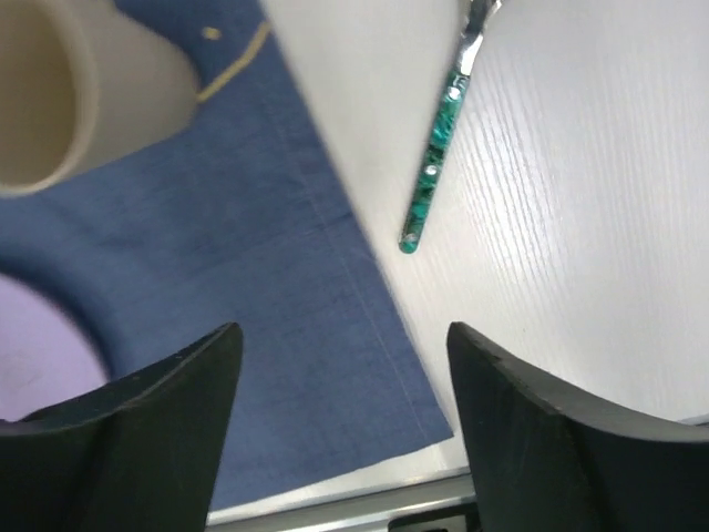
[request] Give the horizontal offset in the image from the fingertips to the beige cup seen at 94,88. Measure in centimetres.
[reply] 9.1 left
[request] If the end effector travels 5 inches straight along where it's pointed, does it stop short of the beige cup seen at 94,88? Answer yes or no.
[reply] No
